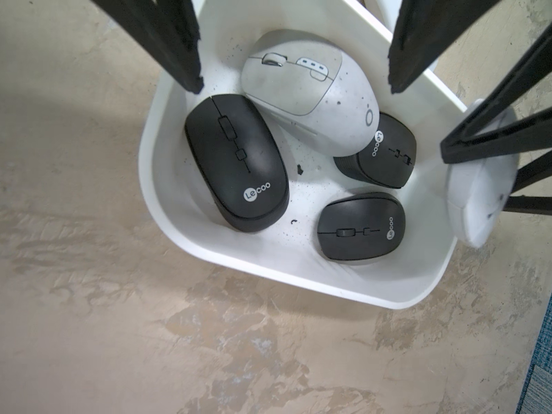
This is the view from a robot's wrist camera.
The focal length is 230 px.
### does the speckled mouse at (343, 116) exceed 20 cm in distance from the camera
No

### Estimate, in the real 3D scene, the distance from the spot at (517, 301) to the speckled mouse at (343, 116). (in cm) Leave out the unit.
48.5

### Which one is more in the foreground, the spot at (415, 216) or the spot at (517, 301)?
spot at (415, 216)

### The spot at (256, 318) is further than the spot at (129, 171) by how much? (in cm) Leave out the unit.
4.7

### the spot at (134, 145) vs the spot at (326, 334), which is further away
spot at (326, 334)

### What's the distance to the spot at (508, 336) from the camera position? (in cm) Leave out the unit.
37.8

